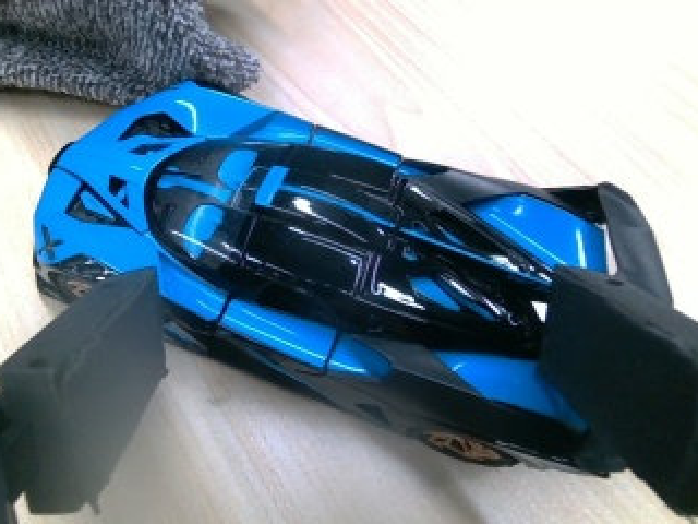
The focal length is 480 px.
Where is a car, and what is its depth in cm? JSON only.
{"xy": [356, 263], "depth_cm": 9.8}
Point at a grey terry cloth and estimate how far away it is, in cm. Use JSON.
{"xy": [99, 49], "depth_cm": 14.9}
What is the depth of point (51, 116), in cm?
15.4
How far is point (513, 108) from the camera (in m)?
0.173
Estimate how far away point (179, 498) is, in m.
0.104
